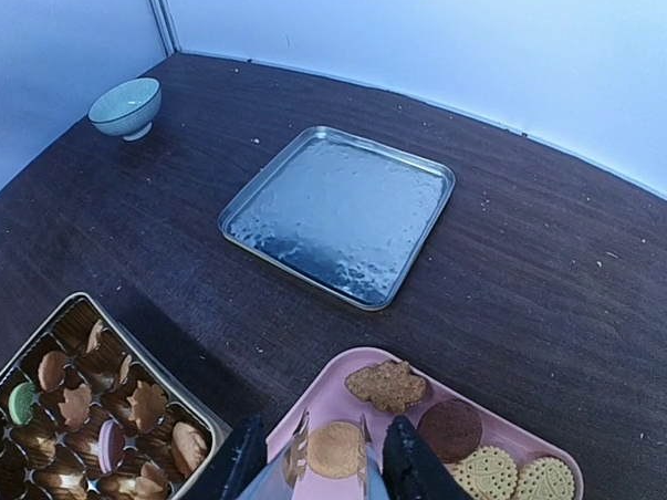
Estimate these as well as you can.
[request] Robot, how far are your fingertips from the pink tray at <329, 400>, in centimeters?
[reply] 17.2 cm
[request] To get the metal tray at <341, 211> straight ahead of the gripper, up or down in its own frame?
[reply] Down
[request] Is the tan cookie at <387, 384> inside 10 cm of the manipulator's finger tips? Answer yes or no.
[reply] No
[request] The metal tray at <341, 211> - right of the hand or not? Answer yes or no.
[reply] Yes
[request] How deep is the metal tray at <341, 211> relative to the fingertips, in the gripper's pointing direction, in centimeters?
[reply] 27.9 cm
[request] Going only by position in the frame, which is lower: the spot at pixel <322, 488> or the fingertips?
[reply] The spot at pixel <322, 488>
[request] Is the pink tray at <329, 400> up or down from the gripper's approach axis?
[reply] Down
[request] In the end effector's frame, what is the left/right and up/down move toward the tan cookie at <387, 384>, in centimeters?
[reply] 4.6 cm right; 10.7 cm down
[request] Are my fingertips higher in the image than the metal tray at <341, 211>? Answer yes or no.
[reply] No
